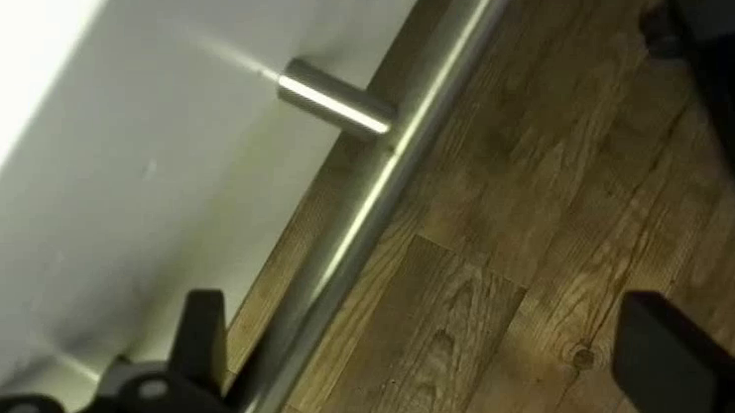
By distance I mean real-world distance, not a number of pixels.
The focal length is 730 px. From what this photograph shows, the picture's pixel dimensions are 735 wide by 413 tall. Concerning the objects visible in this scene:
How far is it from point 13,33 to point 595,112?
3.045 feet

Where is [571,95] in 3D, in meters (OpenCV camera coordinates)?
(0.253, -0.138, 0.959)

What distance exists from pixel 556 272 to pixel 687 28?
0.32 meters

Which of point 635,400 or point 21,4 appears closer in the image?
point 21,4

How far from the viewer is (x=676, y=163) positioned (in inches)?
36.63

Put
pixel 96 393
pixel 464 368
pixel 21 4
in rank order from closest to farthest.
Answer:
pixel 21 4, pixel 96 393, pixel 464 368

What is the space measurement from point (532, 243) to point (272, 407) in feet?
2.68

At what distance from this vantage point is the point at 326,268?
13.6cm

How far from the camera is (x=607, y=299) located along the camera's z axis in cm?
89.9

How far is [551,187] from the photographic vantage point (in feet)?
3.07

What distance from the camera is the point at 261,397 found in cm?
13.3

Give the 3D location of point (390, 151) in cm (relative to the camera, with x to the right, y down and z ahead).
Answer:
(0.4, -1.0, 13.7)

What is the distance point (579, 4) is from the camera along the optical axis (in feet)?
3.24

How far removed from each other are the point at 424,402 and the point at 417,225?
0.725 feet

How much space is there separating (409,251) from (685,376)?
790mm

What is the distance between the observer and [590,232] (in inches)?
36.18

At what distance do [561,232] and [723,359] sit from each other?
80.6 centimetres

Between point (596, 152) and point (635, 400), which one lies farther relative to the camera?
point (596, 152)

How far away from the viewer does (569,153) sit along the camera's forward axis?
0.94 meters

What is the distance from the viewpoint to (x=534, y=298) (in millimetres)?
906

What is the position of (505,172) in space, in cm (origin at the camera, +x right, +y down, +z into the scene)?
(17.1, -4.1, 94.3)

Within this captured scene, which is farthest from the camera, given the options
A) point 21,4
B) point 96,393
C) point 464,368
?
point 464,368

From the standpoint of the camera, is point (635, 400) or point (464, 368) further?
point (464, 368)
